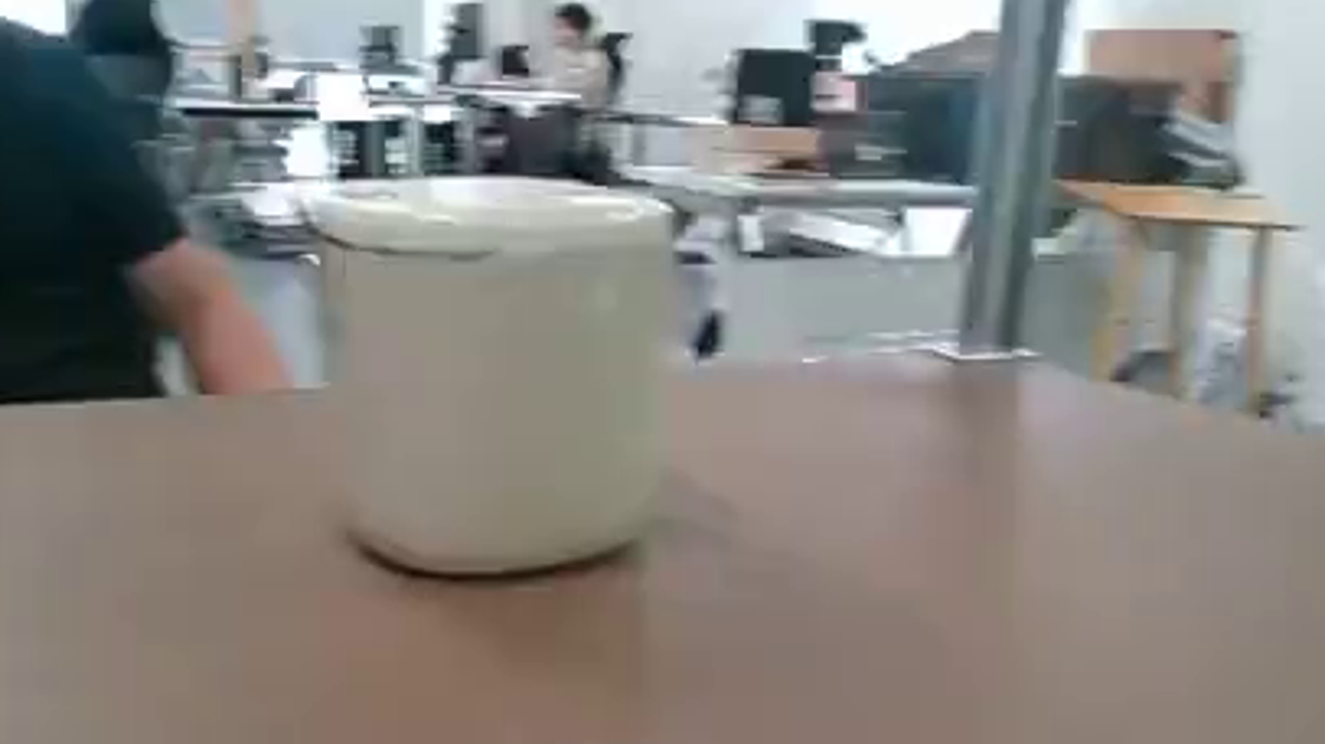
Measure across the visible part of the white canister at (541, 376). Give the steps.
True span ≈ 12.6 cm
Opposite edges: (331, 376), (664, 376)
Apparent span = 664 − 331 = 333 px
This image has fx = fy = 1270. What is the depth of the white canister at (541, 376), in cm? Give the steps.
Depth = focal length × true span ÷ apparent span = 1270 × 12.6 ÷ 333 = 48.1 cm
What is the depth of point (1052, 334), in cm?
302.9
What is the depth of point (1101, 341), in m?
3.026
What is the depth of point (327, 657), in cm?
41.4
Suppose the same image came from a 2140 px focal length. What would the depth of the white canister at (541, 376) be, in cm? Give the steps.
Depth = focal length × true span ÷ apparent span = 2140 × 12.6 ÷ 333 = 81.0 cm
